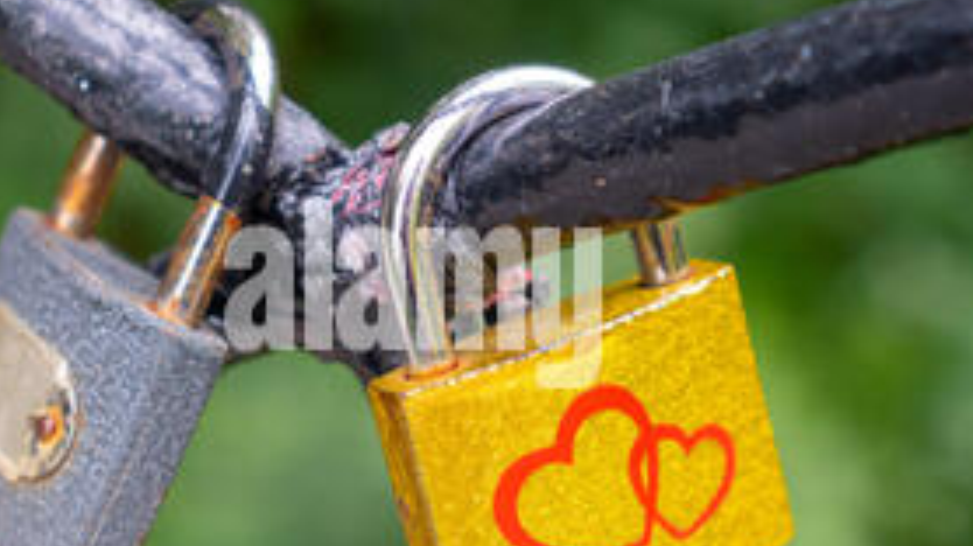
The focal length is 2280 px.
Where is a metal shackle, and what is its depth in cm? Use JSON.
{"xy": [229, 159], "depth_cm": 24.8}
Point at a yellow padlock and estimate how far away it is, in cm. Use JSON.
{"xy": [565, 453], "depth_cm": 26.4}
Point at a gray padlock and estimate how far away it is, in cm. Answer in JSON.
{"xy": [96, 358], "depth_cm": 26.3}
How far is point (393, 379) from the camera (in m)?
0.256
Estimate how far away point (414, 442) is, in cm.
25.6
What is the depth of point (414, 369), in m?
0.257
